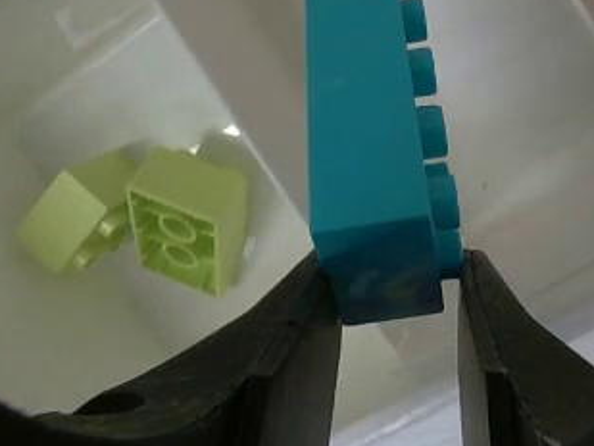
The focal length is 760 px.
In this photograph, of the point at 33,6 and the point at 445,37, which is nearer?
the point at 33,6

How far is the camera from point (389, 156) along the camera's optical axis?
0.12 metres

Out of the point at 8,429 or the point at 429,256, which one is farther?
the point at 429,256

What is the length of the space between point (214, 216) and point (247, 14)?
0.217 ft

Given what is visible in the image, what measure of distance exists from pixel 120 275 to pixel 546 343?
0.22m

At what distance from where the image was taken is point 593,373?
0.274 ft

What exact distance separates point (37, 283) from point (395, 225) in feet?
0.61

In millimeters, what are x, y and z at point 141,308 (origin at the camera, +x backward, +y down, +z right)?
(-294, 31, -56)

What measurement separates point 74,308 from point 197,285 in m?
0.04

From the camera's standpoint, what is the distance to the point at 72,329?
0.27 meters

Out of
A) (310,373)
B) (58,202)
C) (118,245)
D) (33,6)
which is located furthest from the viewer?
(118,245)

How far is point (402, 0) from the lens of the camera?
0.15 meters

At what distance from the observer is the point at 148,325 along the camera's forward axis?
0.969 ft

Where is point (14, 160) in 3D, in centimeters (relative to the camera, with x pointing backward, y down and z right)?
(-28.9, -2.3, -10.0)

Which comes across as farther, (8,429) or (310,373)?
(310,373)

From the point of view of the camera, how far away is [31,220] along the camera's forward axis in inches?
10.27

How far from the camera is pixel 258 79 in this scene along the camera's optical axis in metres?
0.22

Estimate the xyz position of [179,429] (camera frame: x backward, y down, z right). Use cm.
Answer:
(-6.6, 1.7, -0.9)

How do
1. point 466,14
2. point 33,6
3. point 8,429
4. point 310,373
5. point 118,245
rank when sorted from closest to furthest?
point 8,429, point 310,373, point 33,6, point 466,14, point 118,245

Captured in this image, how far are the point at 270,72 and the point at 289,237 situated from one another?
62 mm

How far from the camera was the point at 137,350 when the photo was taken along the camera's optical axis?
290 millimetres

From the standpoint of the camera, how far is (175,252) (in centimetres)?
26.9
